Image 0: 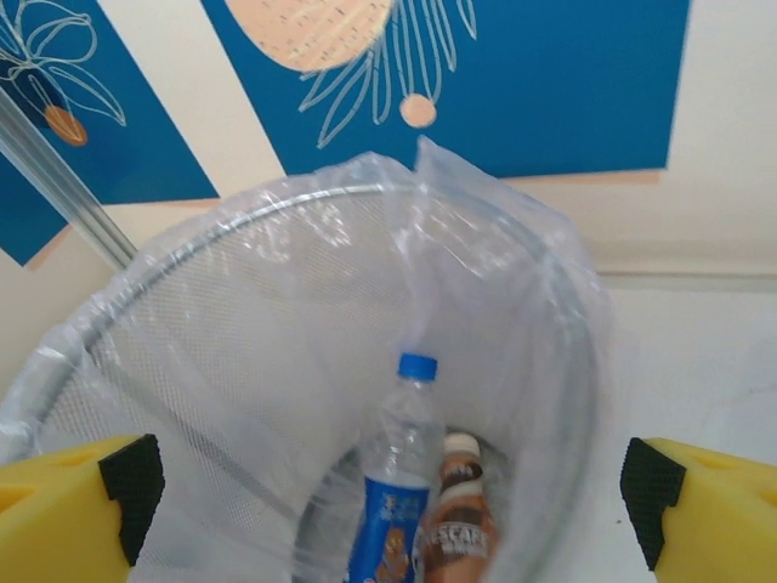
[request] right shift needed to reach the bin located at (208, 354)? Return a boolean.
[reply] False
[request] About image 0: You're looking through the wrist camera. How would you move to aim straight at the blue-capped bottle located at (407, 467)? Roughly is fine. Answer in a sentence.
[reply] Lining up the fingers on the blue-capped bottle located at (407, 467) means moving them 0 inches right and 8 inches down.
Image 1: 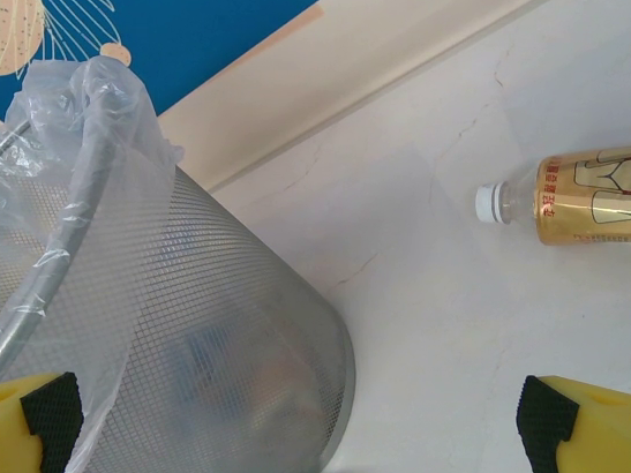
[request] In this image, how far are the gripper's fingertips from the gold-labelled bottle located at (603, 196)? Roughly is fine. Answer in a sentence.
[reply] From the fingertips, the distance to the gold-labelled bottle located at (603, 196) comes to 11 inches.
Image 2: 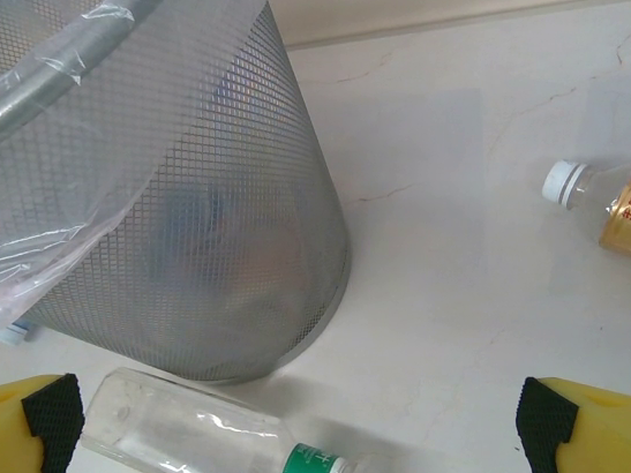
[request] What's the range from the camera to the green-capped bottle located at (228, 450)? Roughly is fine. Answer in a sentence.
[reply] From the lens, the green-capped bottle located at (228, 450) is about 11 inches away.
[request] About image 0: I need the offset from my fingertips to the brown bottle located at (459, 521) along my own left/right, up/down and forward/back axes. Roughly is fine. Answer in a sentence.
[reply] For the tool tip to get to the brown bottle located at (459, 521), move it 2 inches right, 9 inches down and 7 inches forward.
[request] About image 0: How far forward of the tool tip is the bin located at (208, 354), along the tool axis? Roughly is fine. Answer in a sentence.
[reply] Only counting the approach direction, the bin located at (208, 354) is forward of the fingertip plane by 7 inches.
